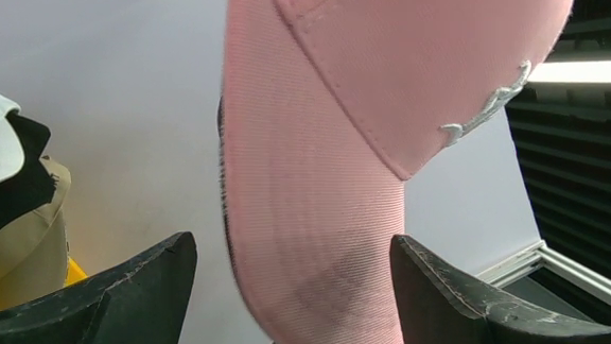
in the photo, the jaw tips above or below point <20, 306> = Above.
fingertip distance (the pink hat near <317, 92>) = 5.4 cm.
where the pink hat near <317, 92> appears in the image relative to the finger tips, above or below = Above.
